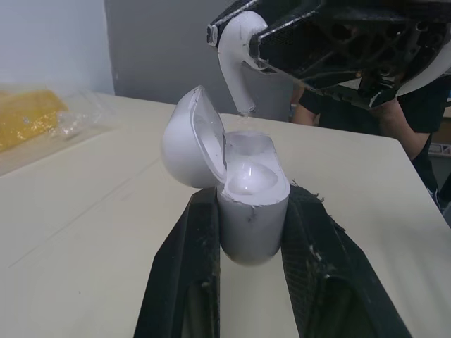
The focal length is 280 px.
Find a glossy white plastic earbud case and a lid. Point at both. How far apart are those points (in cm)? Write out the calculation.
Glossy white plastic earbud case: pixel (237, 162), depth ~ 8.6 cm
Lid: pixel (193, 144), depth ~ 7.6 cm
Offset in the image plane ~ 1.3 cm
Depth offset = 8.6 - 7.6 = 1.0 cm
Distance = sqrt(offset in the image plane**2 + depth offset**2) = sqrt(1.3**2 + 1.0**2) = 1.6 cm
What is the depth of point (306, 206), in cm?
7.4
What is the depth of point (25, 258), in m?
0.25
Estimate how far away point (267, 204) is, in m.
0.07
